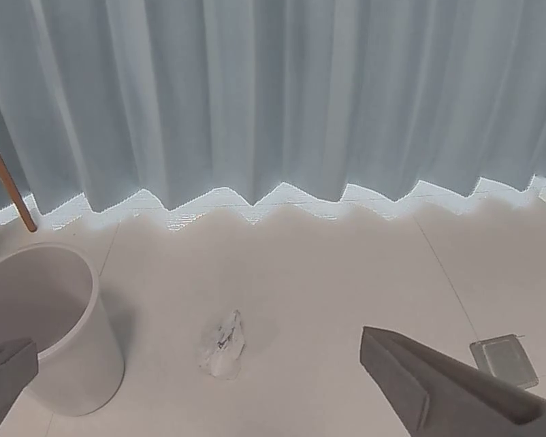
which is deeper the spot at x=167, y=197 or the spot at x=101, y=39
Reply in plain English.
The spot at x=167, y=197, I'd say.
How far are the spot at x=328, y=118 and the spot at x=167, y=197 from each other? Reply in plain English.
About 458 millimeters, straight-line.
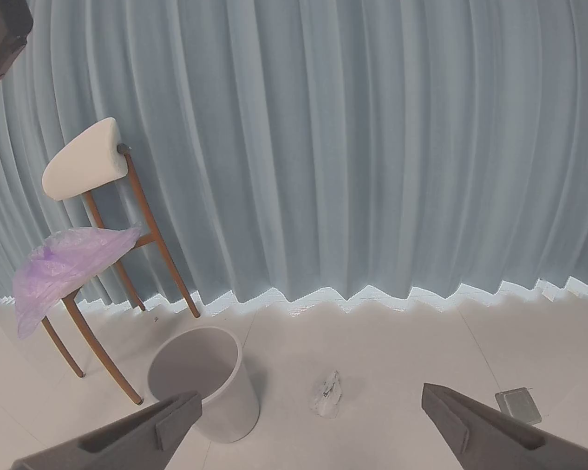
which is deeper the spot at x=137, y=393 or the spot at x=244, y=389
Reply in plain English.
The spot at x=137, y=393, I'd say.
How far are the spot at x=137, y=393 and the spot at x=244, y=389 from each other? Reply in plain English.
About 420 millimeters, straight-line.
